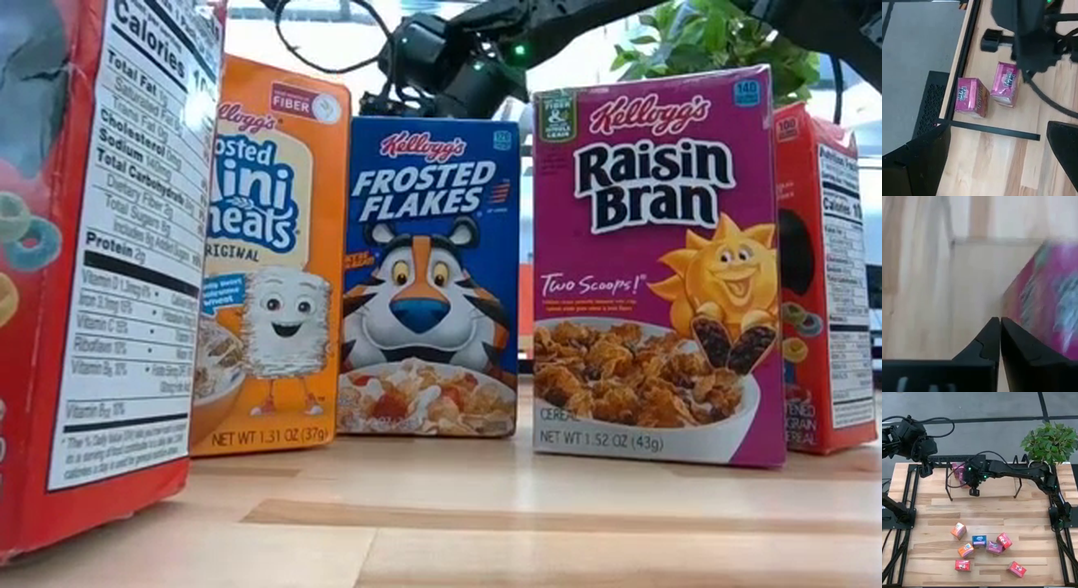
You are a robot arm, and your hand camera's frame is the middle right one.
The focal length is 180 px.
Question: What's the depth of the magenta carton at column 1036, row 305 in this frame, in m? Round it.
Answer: Close to 0.12 meters.

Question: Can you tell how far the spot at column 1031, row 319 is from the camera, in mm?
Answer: Depth: 122 millimeters.

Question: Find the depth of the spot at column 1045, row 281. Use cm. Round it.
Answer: About 11 centimeters.

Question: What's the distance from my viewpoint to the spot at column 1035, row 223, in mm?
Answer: I'd say 289 millimeters.

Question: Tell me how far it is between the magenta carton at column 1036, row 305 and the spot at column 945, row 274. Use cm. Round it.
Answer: I get 17 centimeters.

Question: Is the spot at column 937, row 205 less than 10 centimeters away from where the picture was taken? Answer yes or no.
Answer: No

